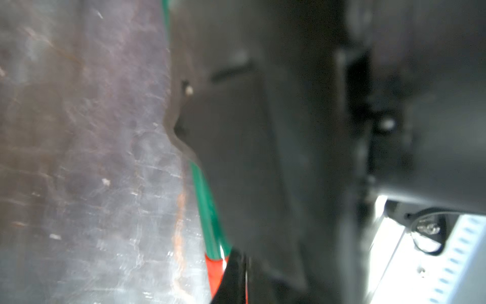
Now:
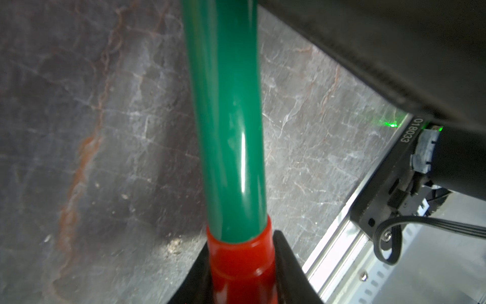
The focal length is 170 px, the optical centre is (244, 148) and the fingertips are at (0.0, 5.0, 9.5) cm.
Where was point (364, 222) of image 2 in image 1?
[400, 216]
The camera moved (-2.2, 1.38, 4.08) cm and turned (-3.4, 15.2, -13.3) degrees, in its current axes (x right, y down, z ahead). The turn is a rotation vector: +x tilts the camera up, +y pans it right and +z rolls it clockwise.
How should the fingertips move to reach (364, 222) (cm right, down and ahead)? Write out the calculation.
In image 1: (400, 216)
Lens distortion: small
Corrected for the turn = (400, 216) rotated by (3.4, -15.2, 13.3) degrees = (316, 218)
Parallax in x = 316 - 364 = -48 px
Pixels from centre = 316 - 244 = 72 px
Depth = (focal length * move right - pixels from centre * move ahead) / parallax = (170 * (-2.2) - 72 * 4.08) / (-48) = (-374 - 293.76) / (-48) = -667.76 / (-48) = 13.9 cm
Right of the camera ~ 9.8 cm
Down from the camera ~ 5.6 cm
Offset = (right, down, depth) - fingertips = (9.8, 5.6, 13.9) - (0.0, 5.0, 9.5) = (9.8, 0.6, 4.4) cm
If I closed now, would that point be between the fingertips? no
